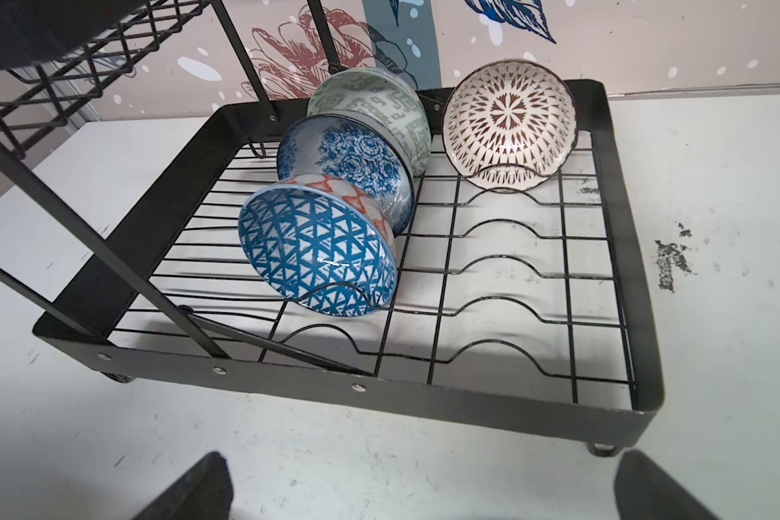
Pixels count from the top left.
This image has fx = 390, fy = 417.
Question: Is the dish rack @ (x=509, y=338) left or right of the gripper, and by how much, in millimetres? Digits only. Use signs: + is right.
Answer: 63

Question: How far is the fingertip position from the patterned bowl @ (x=313, y=227), in millimetres? Digits only.
Answer: 221

Question: How far should the end effector advance along its axis to be level with the dish rack, in millimetres? Digits only.
Answer: 159

